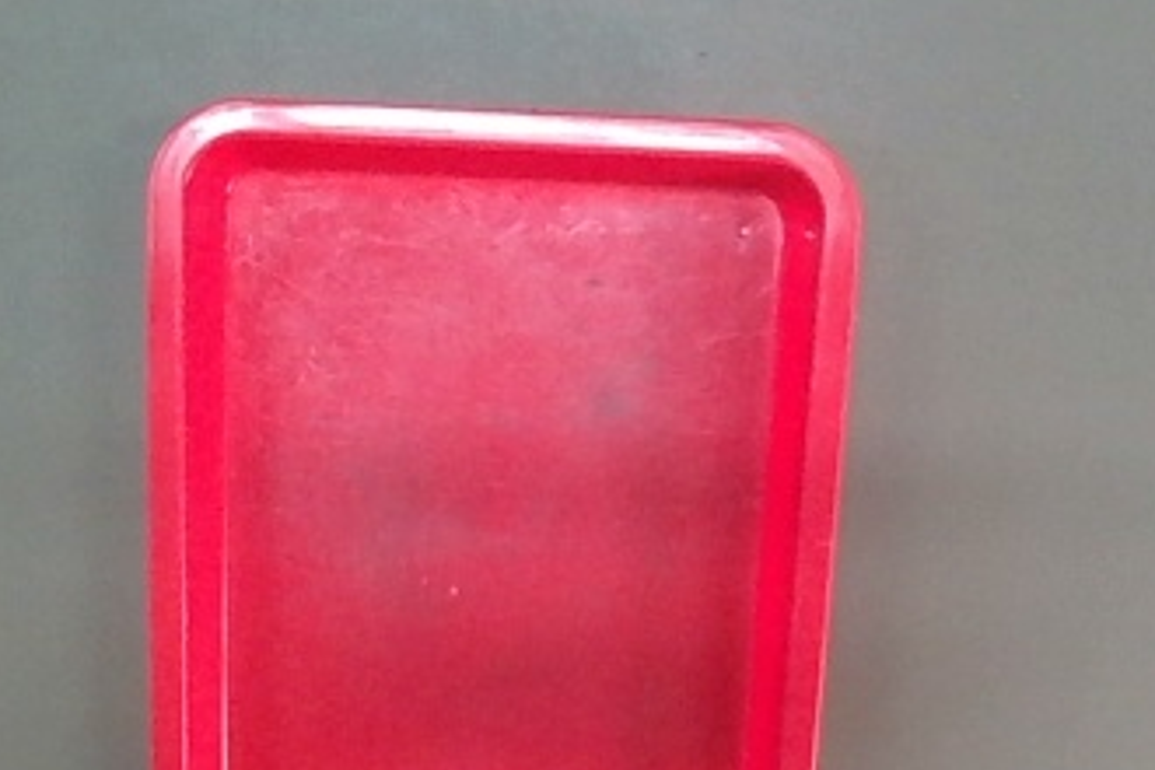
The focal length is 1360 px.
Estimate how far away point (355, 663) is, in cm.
56.1
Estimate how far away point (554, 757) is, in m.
0.57
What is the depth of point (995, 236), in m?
0.53
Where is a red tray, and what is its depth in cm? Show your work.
Location: (498, 376)
Edges: (152, 515), (830, 543)
Size in pixels = √((830 − 152)² + (543 − 515)²) = 679 px
Physical size ≈ 26.3 cm
Distance = focal length × physical size ÷ size in pixels = 1360 × 26.3 ÷ 679 = 52.7 cm
